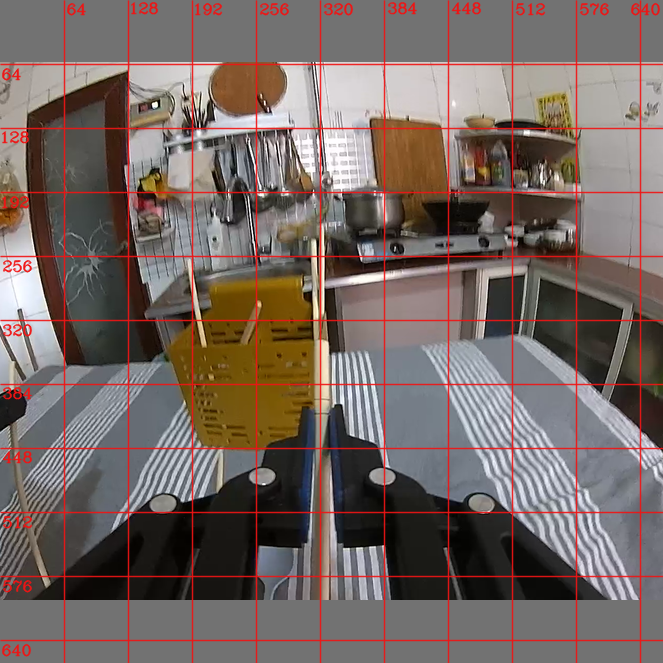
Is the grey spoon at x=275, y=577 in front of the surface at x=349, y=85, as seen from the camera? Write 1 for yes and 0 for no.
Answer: 1
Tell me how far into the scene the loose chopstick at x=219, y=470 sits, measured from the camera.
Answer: As far as I can tell, the loose chopstick at x=219, y=470 is 29.3 centimetres from the camera.
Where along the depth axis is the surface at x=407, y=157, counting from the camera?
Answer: The surface at x=407, y=157 has a depth from the camera of 147.1 centimetres.
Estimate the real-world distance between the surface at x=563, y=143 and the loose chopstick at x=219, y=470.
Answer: The distance from the surface at x=563, y=143 to the loose chopstick at x=219, y=470 is 204.4 centimetres.
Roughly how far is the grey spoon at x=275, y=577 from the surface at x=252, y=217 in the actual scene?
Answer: Taking depth into account, the grey spoon at x=275, y=577 and the surface at x=252, y=217 are 132.7 centimetres apart.
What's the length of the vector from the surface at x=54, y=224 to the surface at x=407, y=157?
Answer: The straight-line distance between the surface at x=54, y=224 and the surface at x=407, y=157 is 188.8 centimetres.
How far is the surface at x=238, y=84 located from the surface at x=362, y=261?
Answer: As the crow flies, the surface at x=238, y=84 to the surface at x=362, y=261 is 106.5 centimetres.
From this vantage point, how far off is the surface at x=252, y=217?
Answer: As far as I can tell, the surface at x=252, y=217 is 129.3 centimetres from the camera.
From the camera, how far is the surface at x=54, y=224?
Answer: The estimated depth of the surface at x=54, y=224 from the camera is 112.9 centimetres.
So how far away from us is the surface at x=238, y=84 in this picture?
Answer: From where the picture was taken, the surface at x=238, y=84 is about 113.5 centimetres away.
